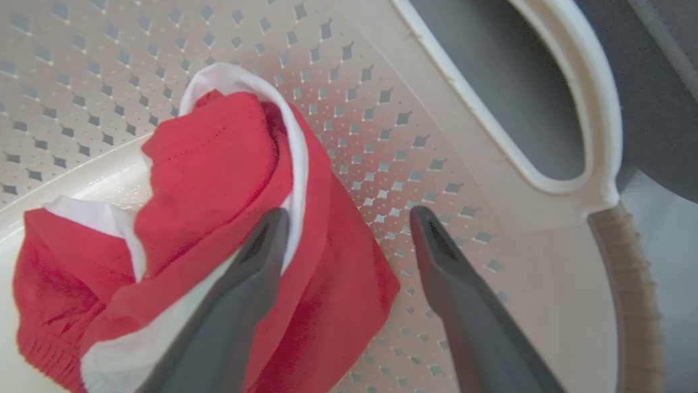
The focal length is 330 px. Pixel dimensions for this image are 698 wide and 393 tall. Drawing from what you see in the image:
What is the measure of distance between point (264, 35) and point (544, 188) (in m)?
0.126

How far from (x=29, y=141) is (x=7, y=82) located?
0.123 ft

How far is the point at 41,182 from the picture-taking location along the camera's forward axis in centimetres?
17.2

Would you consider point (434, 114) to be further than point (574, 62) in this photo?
Yes

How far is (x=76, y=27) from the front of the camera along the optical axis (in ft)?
0.404

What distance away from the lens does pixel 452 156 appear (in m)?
0.121

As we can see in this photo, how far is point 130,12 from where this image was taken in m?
0.129

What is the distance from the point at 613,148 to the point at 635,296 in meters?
0.040

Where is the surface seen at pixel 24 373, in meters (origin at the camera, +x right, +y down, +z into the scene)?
(-0.168, 0.092, 0.164)

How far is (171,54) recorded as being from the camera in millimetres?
155

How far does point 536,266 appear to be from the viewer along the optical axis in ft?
0.362

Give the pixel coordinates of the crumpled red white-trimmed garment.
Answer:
(214, 163)

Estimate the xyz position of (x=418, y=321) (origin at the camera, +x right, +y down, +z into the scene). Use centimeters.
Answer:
(3.3, 5.9, 15.2)

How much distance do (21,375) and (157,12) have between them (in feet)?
0.636

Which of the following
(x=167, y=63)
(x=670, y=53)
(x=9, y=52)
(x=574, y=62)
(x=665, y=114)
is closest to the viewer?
(x=574, y=62)

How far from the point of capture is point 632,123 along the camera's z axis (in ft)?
0.782

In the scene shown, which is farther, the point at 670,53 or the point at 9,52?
the point at 670,53

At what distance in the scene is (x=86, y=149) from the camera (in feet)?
0.577
